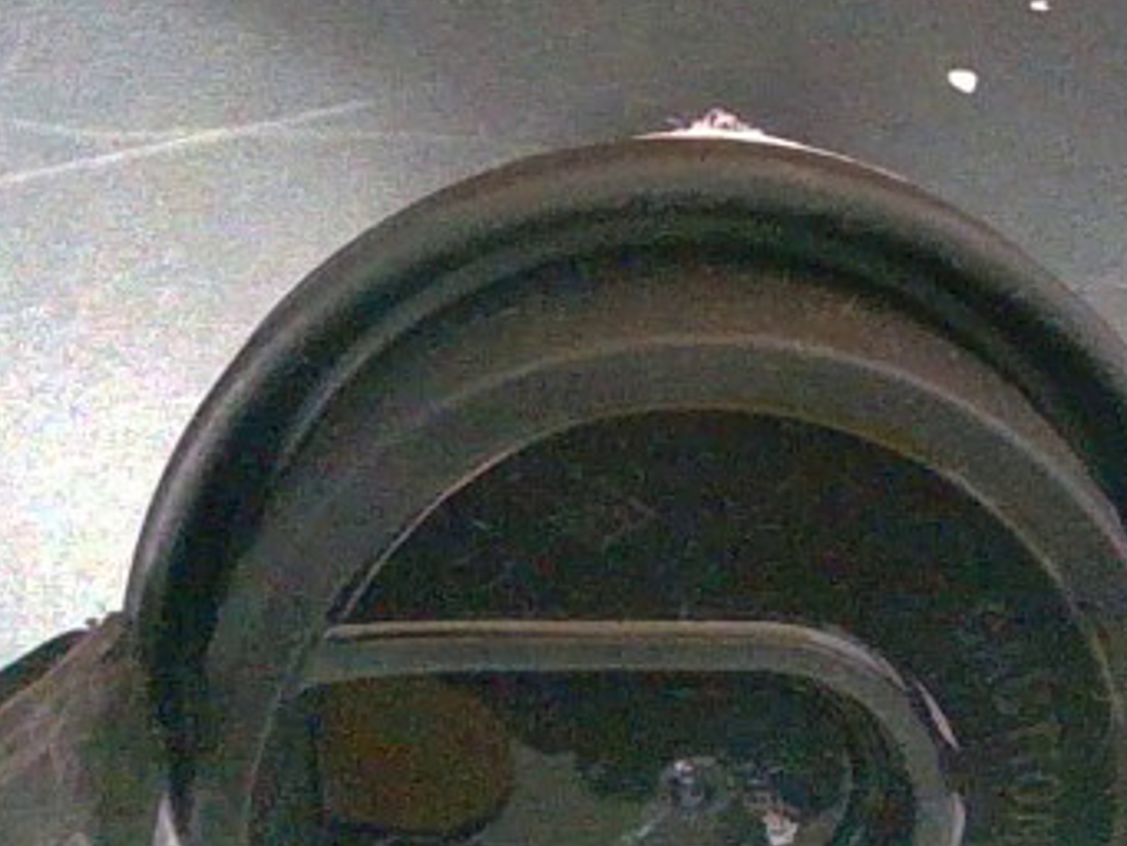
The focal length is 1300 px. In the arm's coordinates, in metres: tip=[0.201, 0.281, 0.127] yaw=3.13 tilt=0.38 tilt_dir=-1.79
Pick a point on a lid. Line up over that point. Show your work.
Lid: pixel (682, 444)
Going straight down, the gripper lands at: (672, 695)
Error right in the image ≈ 0.000 m
Error up in the image ≈ 0.021 m
Image right, in the arm's axes = (cos(yaw), sin(yaw)) = (cos(3.13), sin(3.13)) = (-1.000, 0.012)
Image up, in the arm's axes = (-sin(yaw), cos(yaw)) = (-0.012, -1.000)
Move = error right · image right + error up · image up = 0.000 · (-1.000, 0.012) + 0.021 · (-0.012, -1.000) = (0.000, -0.021) m
Target = tip + move = (0.201, 0.281) + (0.000, -0.021) = (0.201, 0.260) m
Length of the move = √(0.000² + (-0.021)²) = 0.021 m
Lined up already (within 0.02 m)? 0.021 ≥ 0.02, so no
